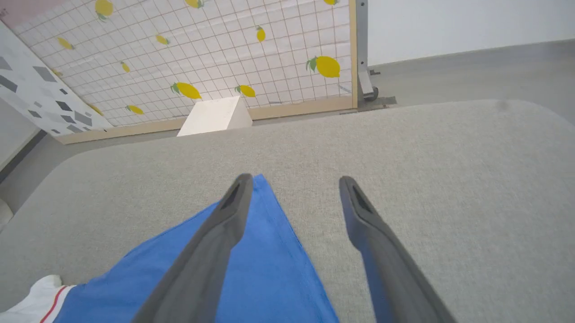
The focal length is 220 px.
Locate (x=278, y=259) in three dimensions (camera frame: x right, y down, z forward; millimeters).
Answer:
(-10, 113, 249)

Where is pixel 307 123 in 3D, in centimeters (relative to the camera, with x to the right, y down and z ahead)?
(3.7, -6.8, 41.4)

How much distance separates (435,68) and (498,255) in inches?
38.67

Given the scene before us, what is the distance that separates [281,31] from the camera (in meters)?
0.72

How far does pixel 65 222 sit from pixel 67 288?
5.65 inches

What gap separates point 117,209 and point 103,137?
1.23 m

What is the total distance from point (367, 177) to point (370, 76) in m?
0.86

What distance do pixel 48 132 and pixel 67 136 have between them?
115 mm

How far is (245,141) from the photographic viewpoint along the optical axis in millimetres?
409

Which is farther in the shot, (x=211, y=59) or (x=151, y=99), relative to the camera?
(x=151, y=99)

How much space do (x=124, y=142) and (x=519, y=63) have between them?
74.53 inches

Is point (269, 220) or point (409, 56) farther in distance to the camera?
point (409, 56)

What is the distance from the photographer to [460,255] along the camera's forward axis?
0.21 m

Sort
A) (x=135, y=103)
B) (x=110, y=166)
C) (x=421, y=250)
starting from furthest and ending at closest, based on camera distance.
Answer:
(x=135, y=103), (x=110, y=166), (x=421, y=250)

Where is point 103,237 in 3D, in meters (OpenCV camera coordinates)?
(-0.283, 0.120, 0.331)

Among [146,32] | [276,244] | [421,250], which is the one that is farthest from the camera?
[146,32]

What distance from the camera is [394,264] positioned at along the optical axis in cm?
6.6

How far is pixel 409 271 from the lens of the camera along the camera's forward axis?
6.3cm

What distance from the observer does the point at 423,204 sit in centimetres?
25.3

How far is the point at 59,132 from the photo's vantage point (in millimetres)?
1278

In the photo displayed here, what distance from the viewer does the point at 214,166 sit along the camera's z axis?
37.6 centimetres

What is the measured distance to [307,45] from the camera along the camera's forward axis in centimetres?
75.0

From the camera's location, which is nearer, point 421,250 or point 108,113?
point 421,250
